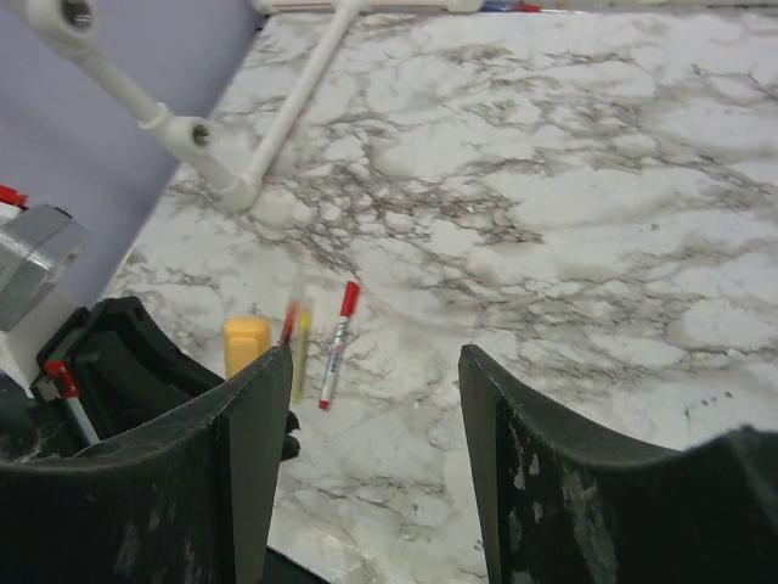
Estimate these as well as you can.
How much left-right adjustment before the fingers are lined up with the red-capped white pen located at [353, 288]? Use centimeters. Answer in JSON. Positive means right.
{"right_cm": -3.7}

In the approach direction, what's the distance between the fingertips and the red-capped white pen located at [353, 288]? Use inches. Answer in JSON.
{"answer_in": 10.6}

